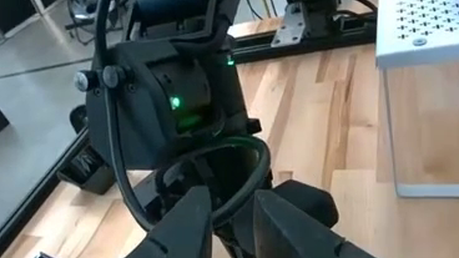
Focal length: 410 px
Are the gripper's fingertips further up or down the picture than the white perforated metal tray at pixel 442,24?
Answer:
down
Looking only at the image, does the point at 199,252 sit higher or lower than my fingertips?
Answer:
lower
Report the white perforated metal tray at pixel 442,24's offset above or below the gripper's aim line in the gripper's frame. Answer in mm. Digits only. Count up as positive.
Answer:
+31
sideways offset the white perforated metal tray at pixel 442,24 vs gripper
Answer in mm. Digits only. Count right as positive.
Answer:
+174
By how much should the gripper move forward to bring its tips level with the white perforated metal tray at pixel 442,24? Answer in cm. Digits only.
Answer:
22
